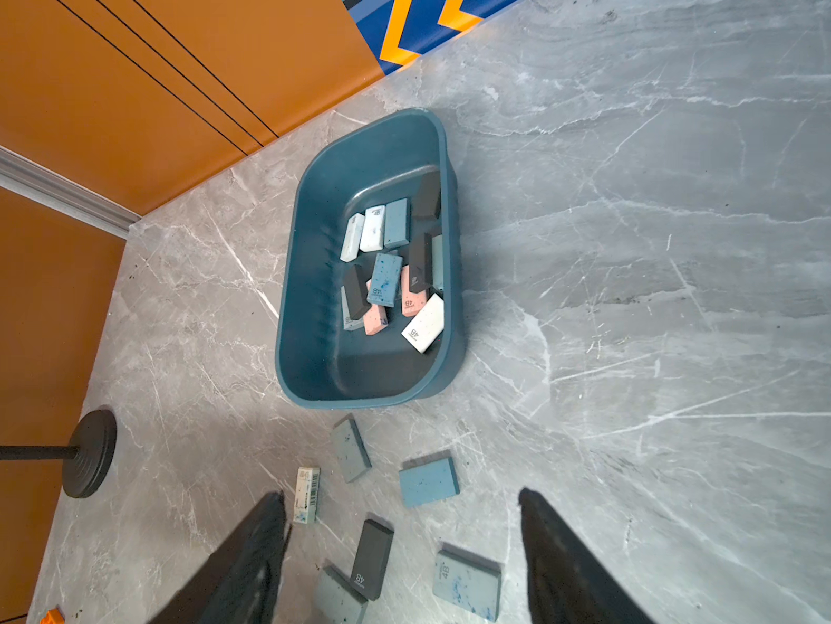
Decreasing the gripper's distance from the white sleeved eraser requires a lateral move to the left.
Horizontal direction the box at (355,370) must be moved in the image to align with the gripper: right.
